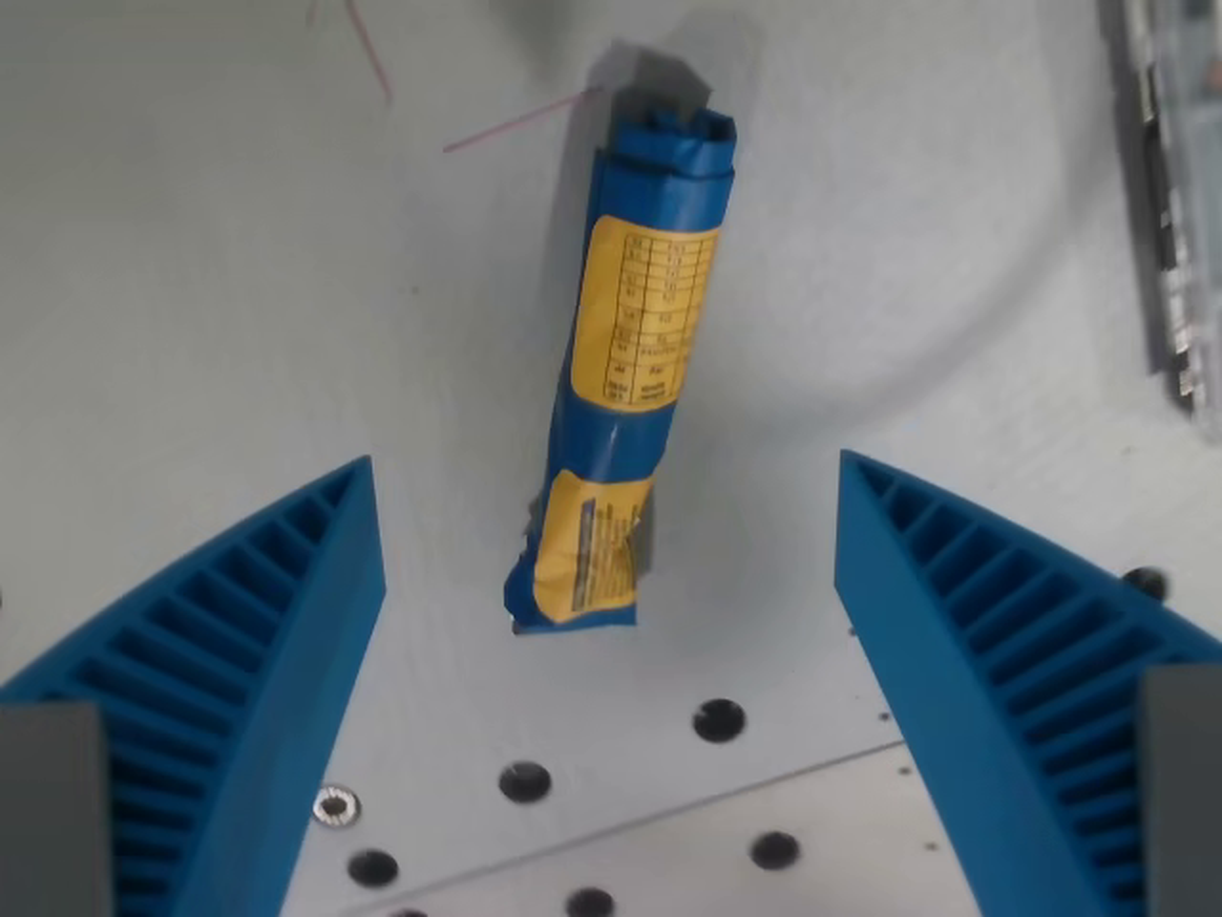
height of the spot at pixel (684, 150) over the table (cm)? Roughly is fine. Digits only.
3
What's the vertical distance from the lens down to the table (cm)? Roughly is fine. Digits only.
31
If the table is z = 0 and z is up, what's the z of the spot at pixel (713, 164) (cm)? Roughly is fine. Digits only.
3
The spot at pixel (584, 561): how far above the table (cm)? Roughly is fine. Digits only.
3
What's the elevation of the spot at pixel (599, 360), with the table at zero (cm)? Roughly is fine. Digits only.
3
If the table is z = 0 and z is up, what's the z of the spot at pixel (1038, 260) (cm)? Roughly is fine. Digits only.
0
